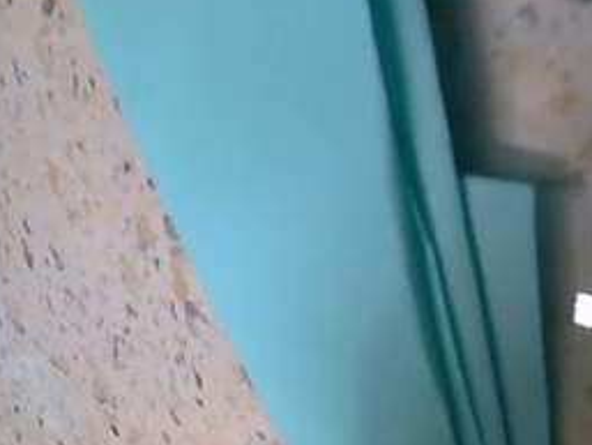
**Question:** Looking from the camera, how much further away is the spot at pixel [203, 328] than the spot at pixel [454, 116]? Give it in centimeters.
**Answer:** about 3.7 centimetres

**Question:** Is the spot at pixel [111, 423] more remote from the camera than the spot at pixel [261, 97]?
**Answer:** yes

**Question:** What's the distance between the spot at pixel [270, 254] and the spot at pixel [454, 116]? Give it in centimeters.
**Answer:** about 2.6 centimetres

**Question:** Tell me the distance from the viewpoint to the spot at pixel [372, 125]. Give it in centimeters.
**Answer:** about 6.6 centimetres

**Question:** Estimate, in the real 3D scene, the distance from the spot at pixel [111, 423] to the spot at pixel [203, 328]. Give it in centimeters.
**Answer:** about 3.8 centimetres

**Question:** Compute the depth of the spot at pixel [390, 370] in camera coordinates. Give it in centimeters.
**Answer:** about 7.4 centimetres

